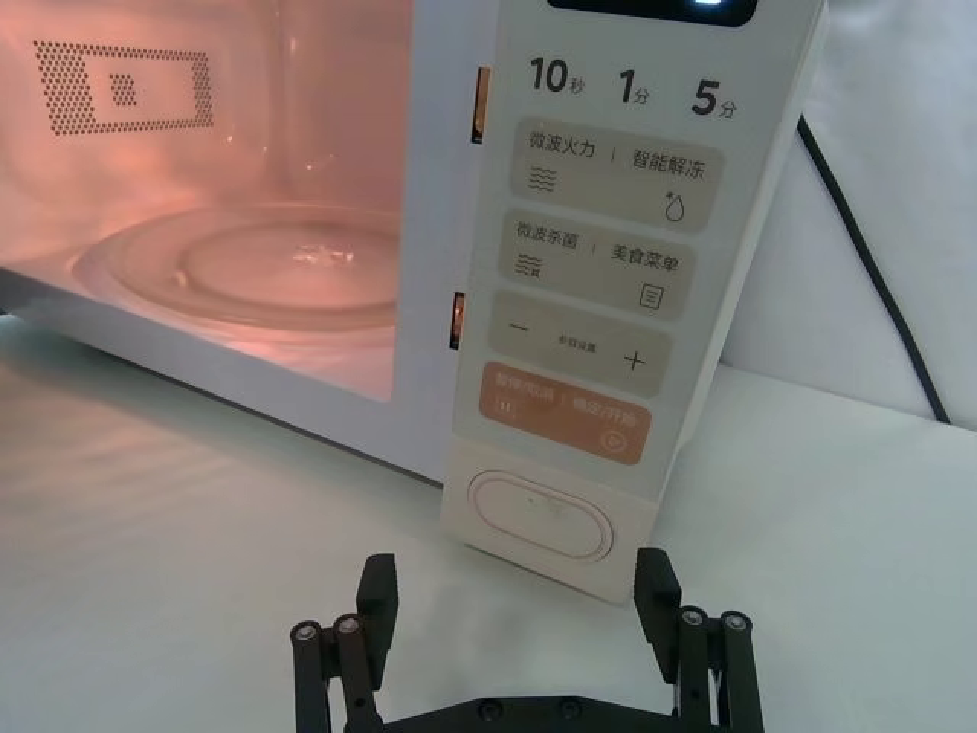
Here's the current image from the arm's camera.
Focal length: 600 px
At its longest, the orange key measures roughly 0.059 m.
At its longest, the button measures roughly 0.056 m.
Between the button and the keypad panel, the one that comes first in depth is the keypad panel.
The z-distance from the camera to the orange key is 0.205 m.
